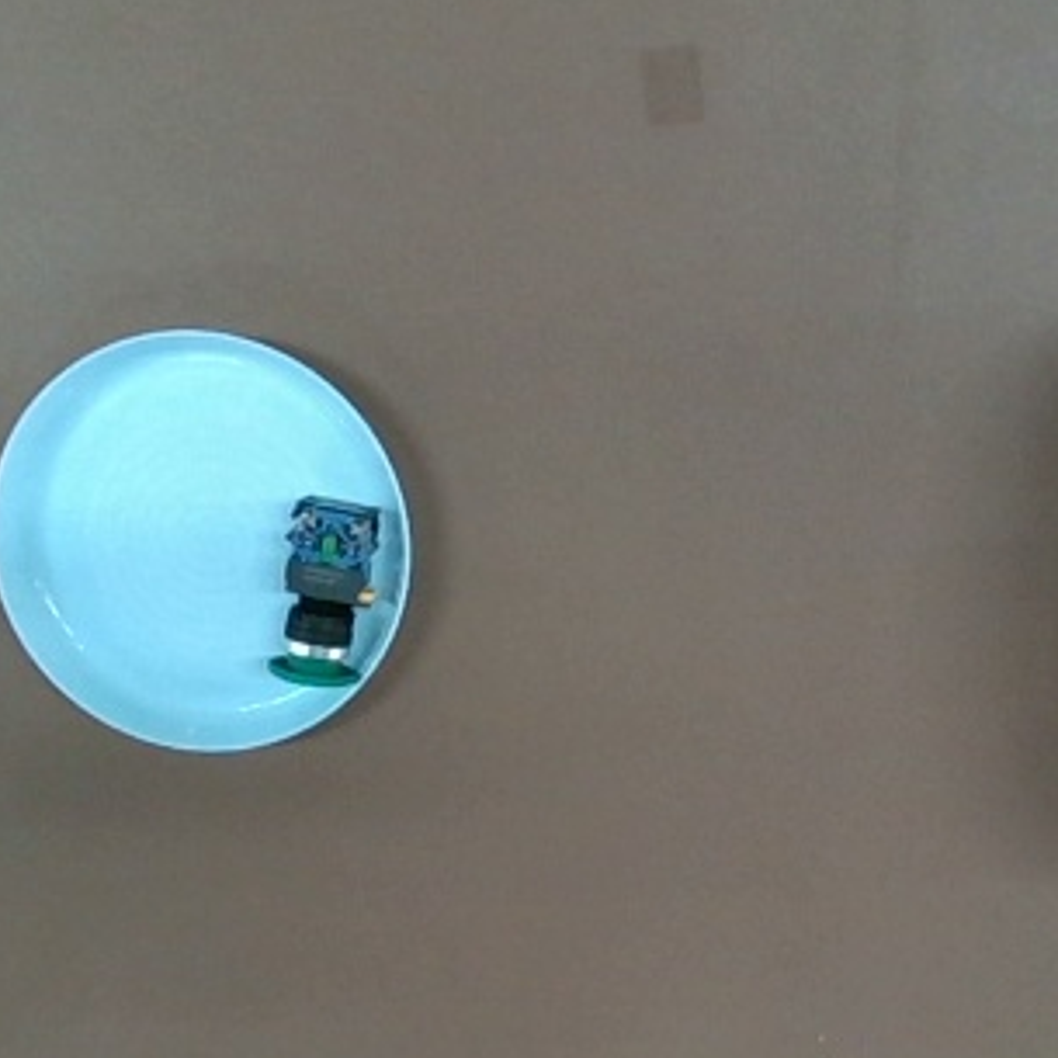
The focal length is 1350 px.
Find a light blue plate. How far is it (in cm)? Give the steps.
Position in the image: (157, 470)
Edges: (57, 685), (341, 400)
Size in pixels = √((341 − 57)² + (685 − 400)²) = 402 px
Real size ≈ 18.2 cm
Distance from the camera = focal length × real size / size in pixels = 1350 × 18.2 / 402 = 61.1 cm
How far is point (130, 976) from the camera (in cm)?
64.6
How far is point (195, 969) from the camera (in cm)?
64.3
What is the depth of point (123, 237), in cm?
57.3
